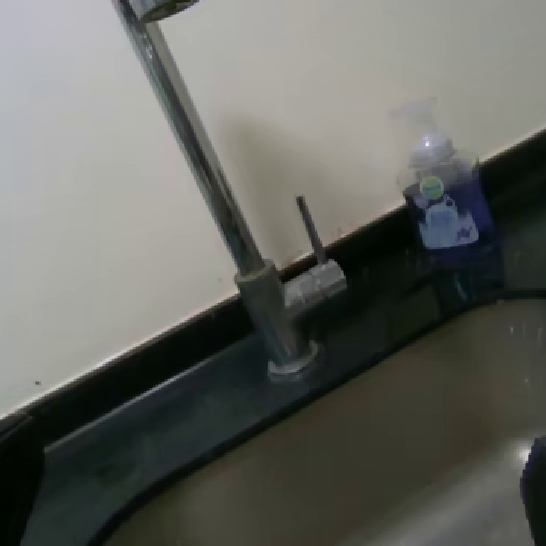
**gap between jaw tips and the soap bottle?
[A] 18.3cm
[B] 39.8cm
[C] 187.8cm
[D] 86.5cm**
B

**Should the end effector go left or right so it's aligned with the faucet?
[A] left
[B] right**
A

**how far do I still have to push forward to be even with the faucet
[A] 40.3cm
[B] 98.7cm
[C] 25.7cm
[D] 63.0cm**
C

